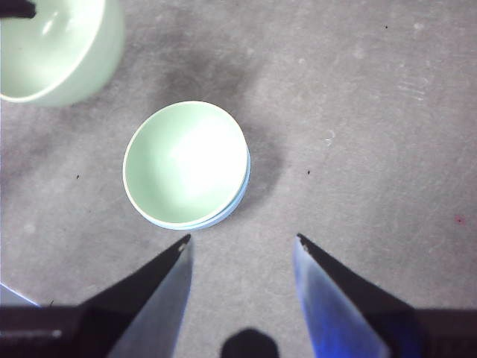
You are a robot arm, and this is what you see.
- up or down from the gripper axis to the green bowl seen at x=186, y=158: Down
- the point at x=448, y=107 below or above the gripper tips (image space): Above
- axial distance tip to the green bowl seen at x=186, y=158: 26.9 centimeters
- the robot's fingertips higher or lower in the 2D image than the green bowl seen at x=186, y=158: Lower
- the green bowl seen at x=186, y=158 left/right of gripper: Left
